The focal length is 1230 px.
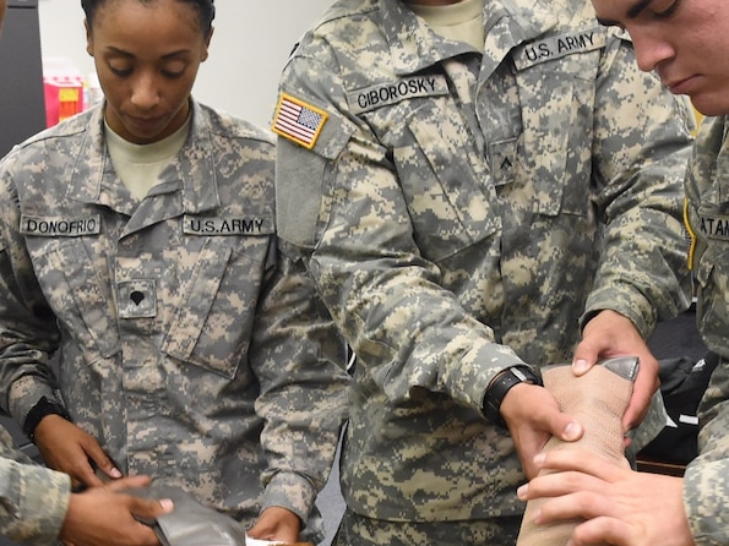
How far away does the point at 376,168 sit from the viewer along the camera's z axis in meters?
1.91

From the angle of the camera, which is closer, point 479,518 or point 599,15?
point 599,15

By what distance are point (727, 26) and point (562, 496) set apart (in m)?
0.51

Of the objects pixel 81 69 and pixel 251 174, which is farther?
pixel 81 69

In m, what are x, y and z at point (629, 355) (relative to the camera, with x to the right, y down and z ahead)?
(0.36, 0.11, 1.64)

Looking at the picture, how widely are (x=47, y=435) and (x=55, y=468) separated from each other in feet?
0.19

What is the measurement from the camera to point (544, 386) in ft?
5.26

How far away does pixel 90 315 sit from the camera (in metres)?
2.09

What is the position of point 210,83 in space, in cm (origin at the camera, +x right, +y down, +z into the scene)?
(-79, -96, 654)

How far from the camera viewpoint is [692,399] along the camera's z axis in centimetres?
348

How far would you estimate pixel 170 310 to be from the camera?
2059 mm

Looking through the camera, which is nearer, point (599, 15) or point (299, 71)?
point (599, 15)

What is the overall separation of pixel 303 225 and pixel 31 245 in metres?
0.51

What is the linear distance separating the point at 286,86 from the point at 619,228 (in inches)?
22.3

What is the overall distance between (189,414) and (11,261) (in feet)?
1.42

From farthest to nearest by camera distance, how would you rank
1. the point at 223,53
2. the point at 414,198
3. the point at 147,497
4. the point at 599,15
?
the point at 223,53 → the point at 414,198 → the point at 147,497 → the point at 599,15

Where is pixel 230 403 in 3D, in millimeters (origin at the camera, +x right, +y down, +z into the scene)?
(-227, 225, 2100)

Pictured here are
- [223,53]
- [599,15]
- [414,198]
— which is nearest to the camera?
[599,15]

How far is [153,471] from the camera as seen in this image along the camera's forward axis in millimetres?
2057

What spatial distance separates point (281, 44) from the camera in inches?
288

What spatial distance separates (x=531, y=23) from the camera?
6.36ft

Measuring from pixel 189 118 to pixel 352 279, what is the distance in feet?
1.66

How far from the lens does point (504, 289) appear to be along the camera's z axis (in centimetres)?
192
